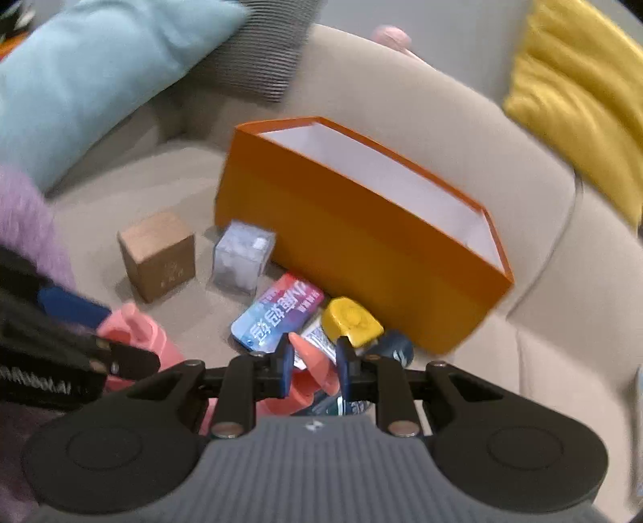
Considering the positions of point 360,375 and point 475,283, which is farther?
point 475,283

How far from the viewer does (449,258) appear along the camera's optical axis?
217 millimetres

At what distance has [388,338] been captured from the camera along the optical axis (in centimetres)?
24.5

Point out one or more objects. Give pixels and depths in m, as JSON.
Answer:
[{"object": "pink pump bottle", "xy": [310, 358], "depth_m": 0.119}]

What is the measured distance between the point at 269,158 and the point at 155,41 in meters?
0.29

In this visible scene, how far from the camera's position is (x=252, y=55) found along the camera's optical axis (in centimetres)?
35.9

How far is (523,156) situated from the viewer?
1.095 ft

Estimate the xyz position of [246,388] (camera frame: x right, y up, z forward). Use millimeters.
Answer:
(-21, -31, 72)

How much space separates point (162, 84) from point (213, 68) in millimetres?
98

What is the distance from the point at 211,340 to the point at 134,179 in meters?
0.27

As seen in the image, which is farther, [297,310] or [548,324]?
[548,324]

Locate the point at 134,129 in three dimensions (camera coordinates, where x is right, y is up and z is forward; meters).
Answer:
(-0.332, 0.238, 0.403)

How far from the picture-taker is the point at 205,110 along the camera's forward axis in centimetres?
44.8

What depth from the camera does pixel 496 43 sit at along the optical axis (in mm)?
387

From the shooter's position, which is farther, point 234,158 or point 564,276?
point 564,276

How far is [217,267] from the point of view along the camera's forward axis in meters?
0.25

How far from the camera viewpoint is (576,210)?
0.32 metres

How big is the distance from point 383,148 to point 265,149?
176 millimetres
